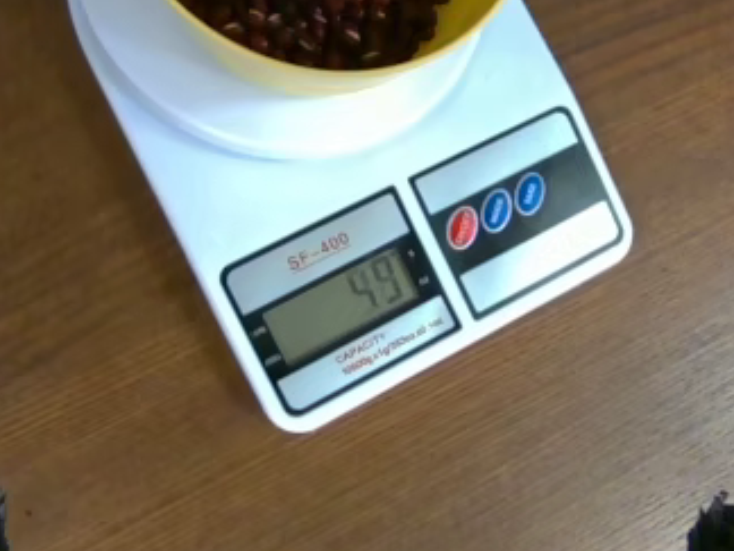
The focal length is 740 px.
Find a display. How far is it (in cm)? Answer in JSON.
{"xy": [365, 291], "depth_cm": 25.4}
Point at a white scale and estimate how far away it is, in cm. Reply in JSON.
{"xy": [390, 212], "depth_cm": 25.7}
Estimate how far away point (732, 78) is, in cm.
31.2
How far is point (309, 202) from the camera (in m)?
0.251
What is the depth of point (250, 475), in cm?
25.8
